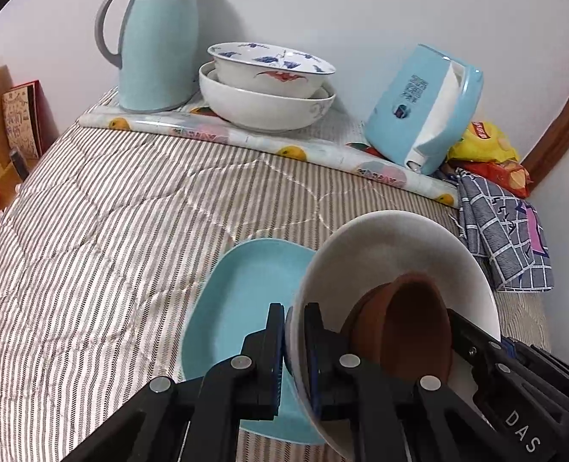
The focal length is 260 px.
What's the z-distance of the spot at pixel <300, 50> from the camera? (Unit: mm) 373 mm
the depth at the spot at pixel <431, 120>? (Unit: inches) 11.6 in
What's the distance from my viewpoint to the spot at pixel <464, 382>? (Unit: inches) 4.0 in
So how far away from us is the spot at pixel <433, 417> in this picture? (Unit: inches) 1.9 in
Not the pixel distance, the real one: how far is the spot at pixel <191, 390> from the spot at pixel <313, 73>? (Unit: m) 0.315 m
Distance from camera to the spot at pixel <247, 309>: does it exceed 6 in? Yes
